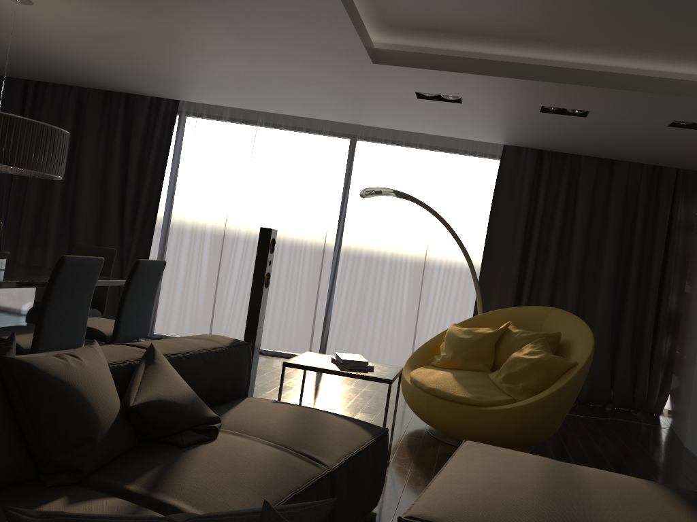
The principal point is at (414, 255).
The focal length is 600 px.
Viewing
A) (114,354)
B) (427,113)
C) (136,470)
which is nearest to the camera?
(136,470)

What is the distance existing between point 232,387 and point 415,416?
83.6 inches

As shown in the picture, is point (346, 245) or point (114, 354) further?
point (346, 245)

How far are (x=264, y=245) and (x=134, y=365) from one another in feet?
4.14

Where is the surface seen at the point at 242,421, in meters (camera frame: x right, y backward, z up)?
(-0.71, -2.46, -0.68)

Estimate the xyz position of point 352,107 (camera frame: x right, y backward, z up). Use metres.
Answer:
(-0.55, -5.36, 1.32)

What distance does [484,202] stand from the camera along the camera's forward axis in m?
6.44

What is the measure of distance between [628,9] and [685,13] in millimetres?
286

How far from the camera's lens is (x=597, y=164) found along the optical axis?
6.13 m

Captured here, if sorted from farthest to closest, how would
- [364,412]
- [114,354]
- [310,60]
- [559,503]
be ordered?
[364,412], [310,60], [114,354], [559,503]

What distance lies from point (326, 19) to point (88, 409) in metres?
2.49

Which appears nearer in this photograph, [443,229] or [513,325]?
[513,325]

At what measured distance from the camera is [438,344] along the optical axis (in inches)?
194

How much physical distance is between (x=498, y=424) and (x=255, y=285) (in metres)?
1.71

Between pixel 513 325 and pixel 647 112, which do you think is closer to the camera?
pixel 647 112

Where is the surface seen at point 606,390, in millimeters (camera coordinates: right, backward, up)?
(1971, -6137, -1390)

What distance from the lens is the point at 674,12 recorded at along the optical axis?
315 cm

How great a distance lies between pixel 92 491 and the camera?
1.66 m

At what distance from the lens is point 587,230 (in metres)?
6.04

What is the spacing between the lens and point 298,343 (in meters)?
6.43

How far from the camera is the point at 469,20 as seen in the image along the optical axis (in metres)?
3.62

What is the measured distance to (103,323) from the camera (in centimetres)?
406

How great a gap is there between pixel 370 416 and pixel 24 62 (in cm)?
447
